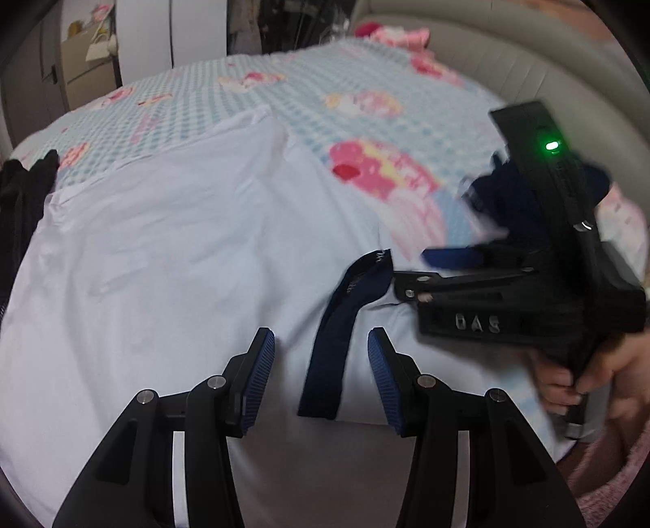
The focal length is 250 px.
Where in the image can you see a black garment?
(24, 195)

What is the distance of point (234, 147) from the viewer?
0.895 feet

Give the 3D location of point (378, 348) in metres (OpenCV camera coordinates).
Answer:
(0.025, 0.033, 0.099)

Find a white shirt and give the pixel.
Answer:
[183, 244]

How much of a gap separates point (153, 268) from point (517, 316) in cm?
21.1

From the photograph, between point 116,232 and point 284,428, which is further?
point 116,232

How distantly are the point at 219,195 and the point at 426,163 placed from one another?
0.269m

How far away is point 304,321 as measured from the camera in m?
0.137

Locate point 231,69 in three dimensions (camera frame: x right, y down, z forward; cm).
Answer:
(-29.8, -68.4, 61.5)

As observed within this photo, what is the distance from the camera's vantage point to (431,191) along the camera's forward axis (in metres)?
0.233

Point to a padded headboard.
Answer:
(508, 53)

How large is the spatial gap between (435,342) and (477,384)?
0.130ft

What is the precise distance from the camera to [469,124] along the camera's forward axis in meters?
0.363

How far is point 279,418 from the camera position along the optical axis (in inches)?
4.04

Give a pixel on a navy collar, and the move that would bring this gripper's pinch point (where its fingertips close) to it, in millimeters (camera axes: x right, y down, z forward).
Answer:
(337, 333), offset (10, -1, -1)

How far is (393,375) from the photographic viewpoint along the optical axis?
0.081 metres

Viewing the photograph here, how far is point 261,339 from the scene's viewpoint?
107 mm

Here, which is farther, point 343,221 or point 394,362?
point 343,221

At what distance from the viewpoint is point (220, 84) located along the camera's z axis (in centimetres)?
50.2

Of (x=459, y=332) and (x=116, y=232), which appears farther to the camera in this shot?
(x=116, y=232)

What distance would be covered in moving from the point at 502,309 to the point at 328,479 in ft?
0.351
